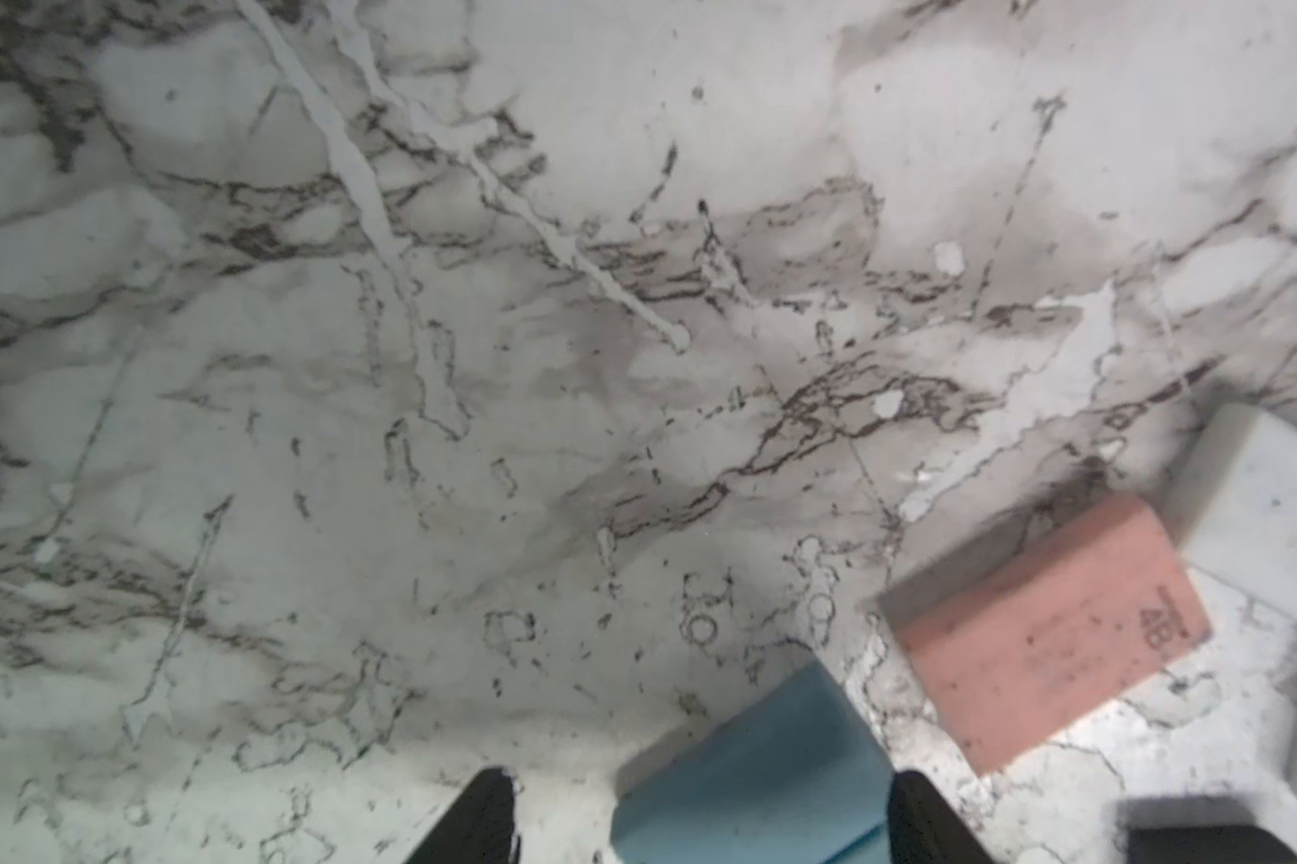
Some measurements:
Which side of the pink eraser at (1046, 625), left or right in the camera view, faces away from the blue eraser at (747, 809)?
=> right
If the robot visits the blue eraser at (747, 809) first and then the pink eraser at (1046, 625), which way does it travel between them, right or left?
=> right
